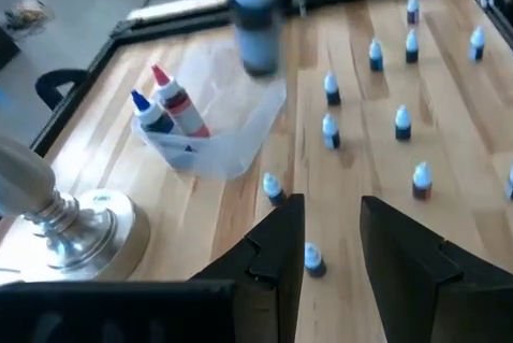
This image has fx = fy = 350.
Suppose a hand presses on the camera-view right side of the bottle @ (173, 97) and shoves it sideways; will the bottle @ (173, 97) go away from the gripper or toward the gripper? Answer in JSON. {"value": "away from the gripper"}
If this photo were rotated 180 degrees, would the white cap @ (422, 174) end up left of centre? Answer in JSON. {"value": "yes"}
Does nudging the bottle @ (173, 97) on its left side, as the camera sees it, move it farther or closer, relative to the white cap @ (422, 174)? Answer in JSON. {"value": "closer"}
